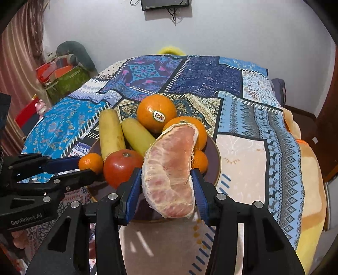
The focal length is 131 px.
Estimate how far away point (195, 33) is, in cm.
82.4
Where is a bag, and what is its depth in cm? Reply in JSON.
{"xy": [63, 76], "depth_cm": 91.9}
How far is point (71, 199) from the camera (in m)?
0.149
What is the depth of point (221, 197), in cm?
7.4
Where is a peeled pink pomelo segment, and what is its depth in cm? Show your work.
Location: (169, 148)
Edge pixels: (142, 168), (190, 170)
Span in the image = sqrt((190 - 142)**2 + (170 - 168)**2) = 48 px
Actual span ~ 4.3 cm
Depth = focal length * actual span / span in the image = 131 * 4.3 / 48 = 11.7 cm
